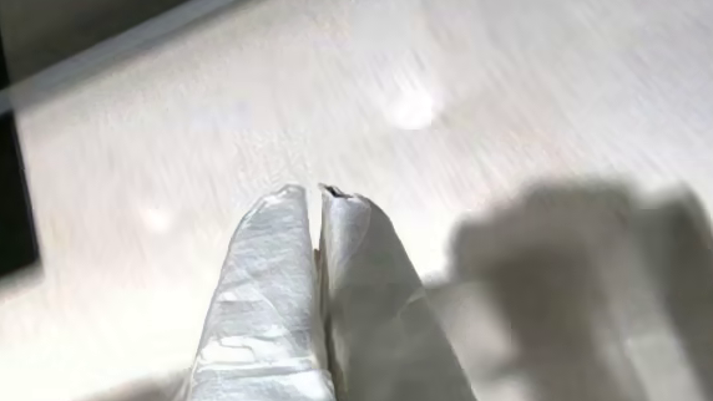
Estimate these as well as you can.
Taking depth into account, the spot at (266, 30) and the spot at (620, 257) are 25.9 cm apart.
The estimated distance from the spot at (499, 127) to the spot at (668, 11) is 10.9 cm.
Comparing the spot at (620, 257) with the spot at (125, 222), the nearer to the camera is the spot at (620, 257).
